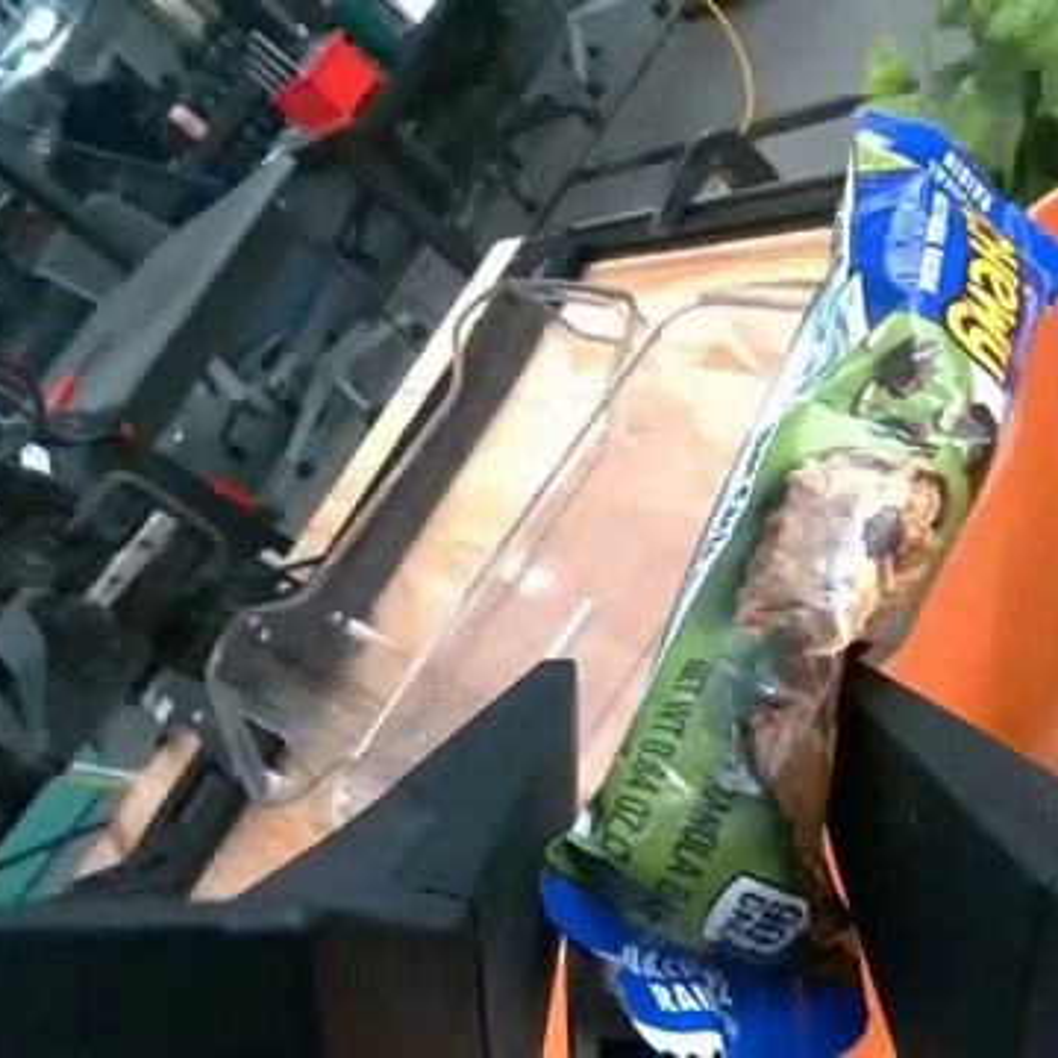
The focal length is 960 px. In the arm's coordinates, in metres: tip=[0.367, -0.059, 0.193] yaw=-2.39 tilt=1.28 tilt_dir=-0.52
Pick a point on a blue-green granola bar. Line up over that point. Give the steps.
Blue-green granola bar: at (827, 559)
Spot straight below the gripper: right of the image
Error right in the image ≈ 0.025 m (measured in the arm's xy plane; from this camera angle, the point appears left of the landing spot)
Error up in the image ≈ -0.004 m
Image right, in the arm's axes = (cos(yaw), sin(yaw)) = (cos(-2.39), sin(-2.39)) = (-0.731, -0.683)
Image up, in the arm's axes = (-sin(yaw), cos(yaw)) = (0.683, -0.731)
Move = error right * image right + error up * image up = 0.025 * (-0.731, -0.683) + (-0.004) * (0.683, -0.731) = (-0.021, -0.014) m
Goal = tip + move = (0.367, -0.059) + (-0.021, -0.014) = (0.346, -0.073) m
Distance to move = sqrt((-0.021)^2 + (-0.014)^2) = 0.025 m
Lined up to begin with (within 0.02 m)? 0.025 >= 0.02, so no
